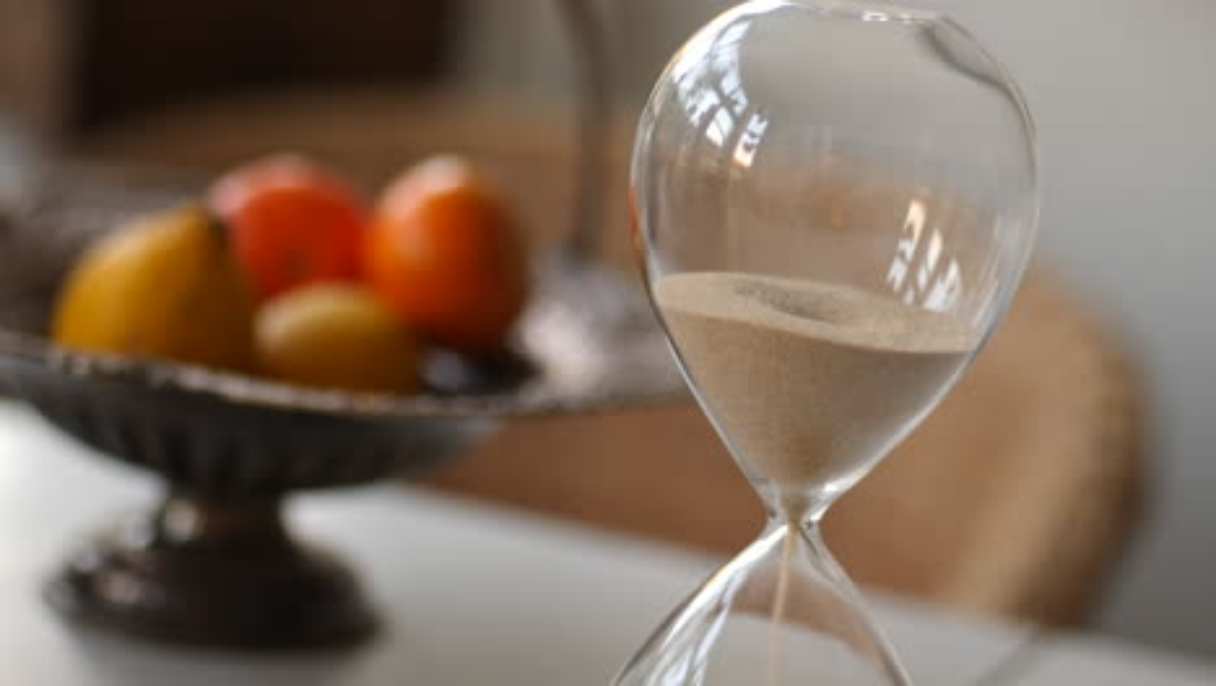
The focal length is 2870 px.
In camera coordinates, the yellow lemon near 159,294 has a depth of 97.2 centimetres.
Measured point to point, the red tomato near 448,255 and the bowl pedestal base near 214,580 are 15.0 centimetres apart.
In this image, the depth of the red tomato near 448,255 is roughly 106.1 centimetres.
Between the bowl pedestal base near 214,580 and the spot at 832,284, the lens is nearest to the spot at 832,284.
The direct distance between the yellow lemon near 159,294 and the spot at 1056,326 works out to 67.4 centimetres.
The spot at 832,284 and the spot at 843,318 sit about 1.0 centimetres from each other.
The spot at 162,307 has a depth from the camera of 97.3 centimetres.
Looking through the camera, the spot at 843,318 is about 75.8 centimetres away.
